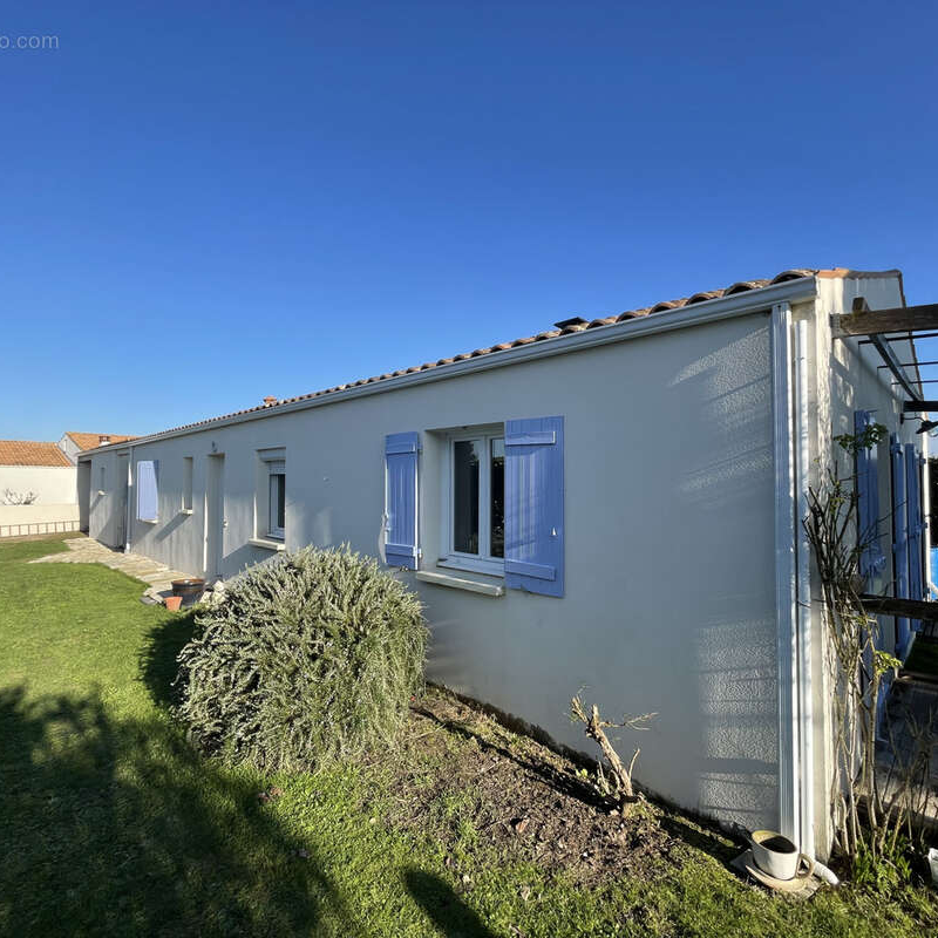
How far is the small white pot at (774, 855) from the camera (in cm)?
279.3
